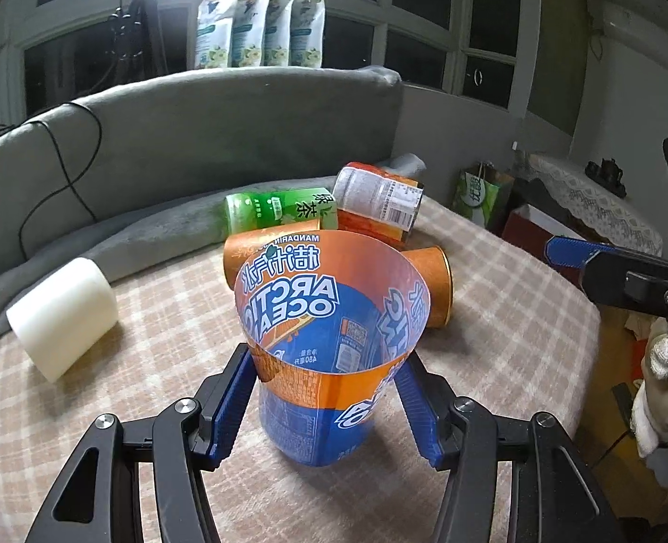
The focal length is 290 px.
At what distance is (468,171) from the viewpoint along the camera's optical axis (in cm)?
72.7

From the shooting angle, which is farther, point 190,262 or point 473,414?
point 190,262

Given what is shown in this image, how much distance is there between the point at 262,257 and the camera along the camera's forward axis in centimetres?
11.5

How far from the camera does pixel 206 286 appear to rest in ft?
0.89

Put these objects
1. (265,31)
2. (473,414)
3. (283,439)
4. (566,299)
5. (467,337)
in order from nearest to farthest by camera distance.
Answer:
(473,414)
(283,439)
(467,337)
(566,299)
(265,31)

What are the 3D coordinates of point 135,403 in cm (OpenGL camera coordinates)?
(-14.7, -9.8, -16.4)

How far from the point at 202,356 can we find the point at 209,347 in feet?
0.04

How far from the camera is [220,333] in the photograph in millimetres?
230

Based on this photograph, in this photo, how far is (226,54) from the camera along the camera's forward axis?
370 mm

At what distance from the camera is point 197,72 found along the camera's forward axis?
254 mm

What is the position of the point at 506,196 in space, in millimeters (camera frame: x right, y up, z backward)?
(512, 222, -738)

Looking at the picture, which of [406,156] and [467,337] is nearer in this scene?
[467,337]

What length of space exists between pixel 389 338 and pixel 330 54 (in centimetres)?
141.3

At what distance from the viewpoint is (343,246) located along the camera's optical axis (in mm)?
121

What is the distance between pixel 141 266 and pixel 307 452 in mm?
265

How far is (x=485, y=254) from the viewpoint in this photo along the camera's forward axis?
357mm

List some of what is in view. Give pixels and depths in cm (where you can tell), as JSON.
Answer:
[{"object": "pink checked tablecloth", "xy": [496, 352], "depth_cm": 22.9}, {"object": "white cylinder", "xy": [64, 312]}, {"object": "orange-and-blue printed plastic cup", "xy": [331, 352], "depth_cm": 13.6}]

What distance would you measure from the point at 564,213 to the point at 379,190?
0.96 metres
